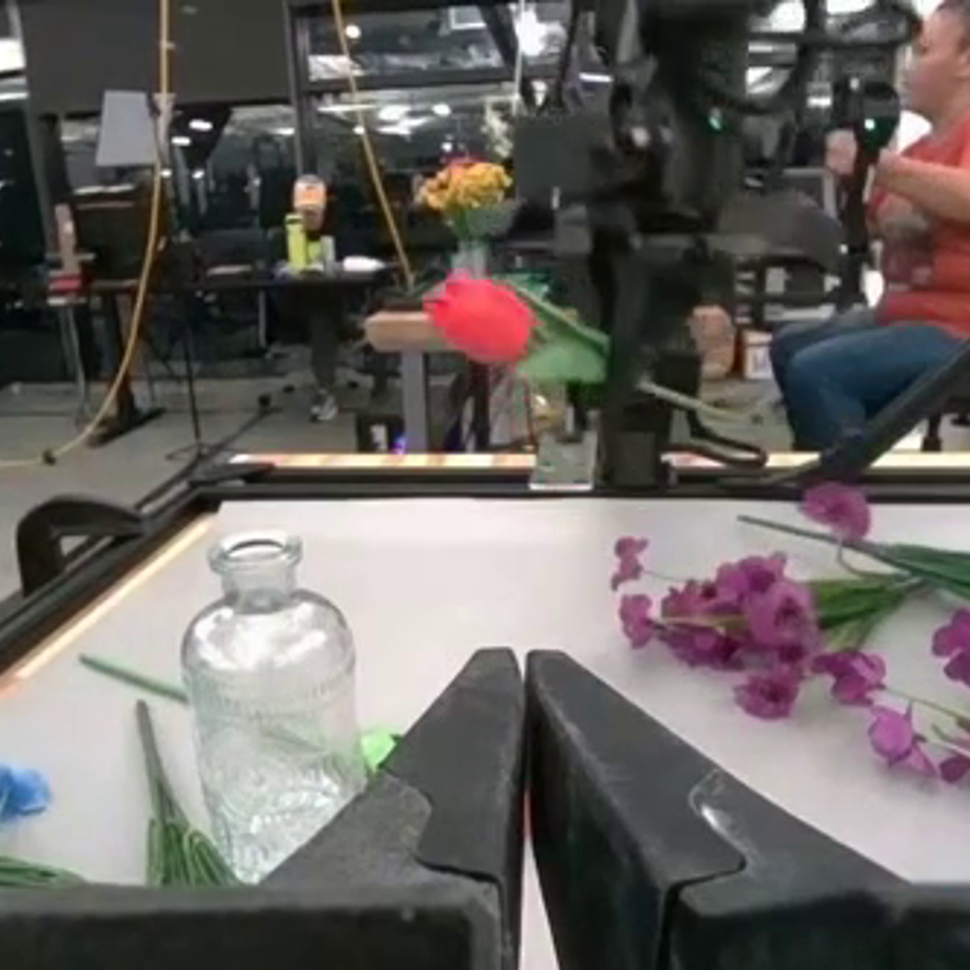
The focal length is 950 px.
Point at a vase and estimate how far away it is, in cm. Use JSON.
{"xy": [269, 726], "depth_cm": 34.6}
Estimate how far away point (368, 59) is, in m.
4.407
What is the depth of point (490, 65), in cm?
444.1
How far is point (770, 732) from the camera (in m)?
0.445
